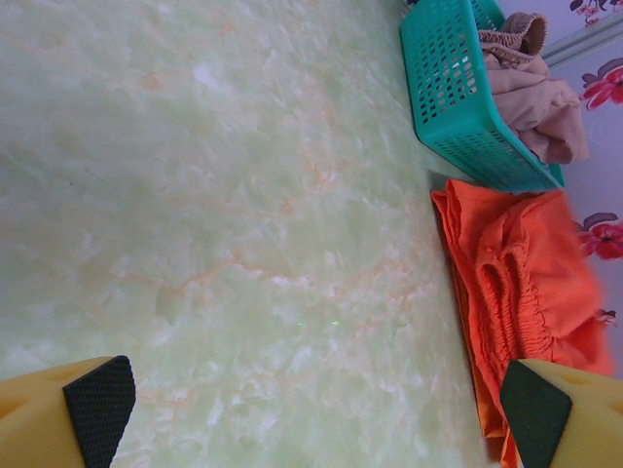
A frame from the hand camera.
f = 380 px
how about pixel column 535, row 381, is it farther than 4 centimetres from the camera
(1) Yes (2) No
1
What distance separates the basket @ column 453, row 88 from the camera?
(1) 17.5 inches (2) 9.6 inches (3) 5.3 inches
1
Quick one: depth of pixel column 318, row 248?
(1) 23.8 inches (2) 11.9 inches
2
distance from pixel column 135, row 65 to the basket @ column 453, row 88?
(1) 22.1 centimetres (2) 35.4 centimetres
2
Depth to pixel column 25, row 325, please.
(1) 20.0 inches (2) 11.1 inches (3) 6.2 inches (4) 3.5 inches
3
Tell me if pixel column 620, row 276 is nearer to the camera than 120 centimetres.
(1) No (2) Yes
2
